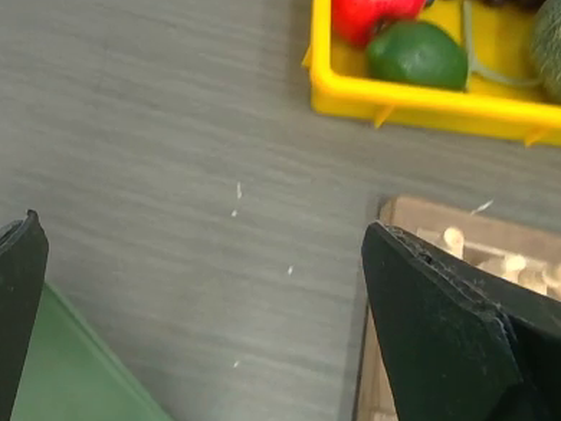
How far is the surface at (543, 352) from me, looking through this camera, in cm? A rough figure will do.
Depth: 8 cm.
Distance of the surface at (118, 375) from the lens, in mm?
Roughly 347 mm.
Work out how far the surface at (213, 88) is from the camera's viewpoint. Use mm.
It's 431 mm away.
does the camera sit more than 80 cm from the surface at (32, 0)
No
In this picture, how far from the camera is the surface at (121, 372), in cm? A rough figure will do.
The surface at (121, 372) sits about 35 cm away.
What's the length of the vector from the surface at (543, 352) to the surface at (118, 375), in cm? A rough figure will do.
About 31 cm apart.
